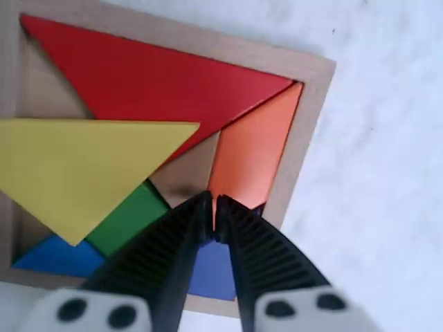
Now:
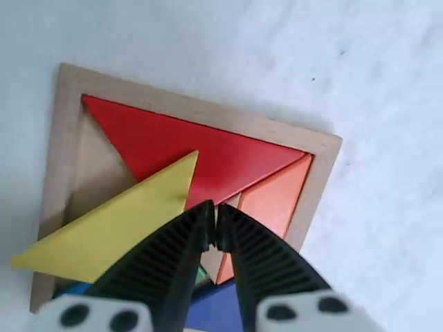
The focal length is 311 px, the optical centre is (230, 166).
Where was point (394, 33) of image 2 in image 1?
out of view
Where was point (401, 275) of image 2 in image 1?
[433, 265]
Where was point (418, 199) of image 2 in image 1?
out of view
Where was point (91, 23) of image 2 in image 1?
out of view
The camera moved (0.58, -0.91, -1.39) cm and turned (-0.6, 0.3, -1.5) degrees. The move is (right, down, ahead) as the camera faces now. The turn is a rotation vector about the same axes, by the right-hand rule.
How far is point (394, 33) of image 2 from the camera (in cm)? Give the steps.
In image 1: out of view, so can't triangulate
Depth ~ 13.0 cm
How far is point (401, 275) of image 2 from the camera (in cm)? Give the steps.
In image 1: (433, 265)
Lens distortion: small
Corrected for the turn = (433, 265) rotated by (0.6, -0.3, 1.5) degrees = (427, 266)
Disparity in x = 427 - 401 = 26 px
Pixels from centre = 427 - 230 = 197 px
Depth = (focal length * move right - pixels from centre * move ahead) / disparity = (311 * 0.58 - 197 * (-1.39)) / 26 = (180.38 - (-273.83)) / 26 = 454.21 / 26 = 17.5 cm
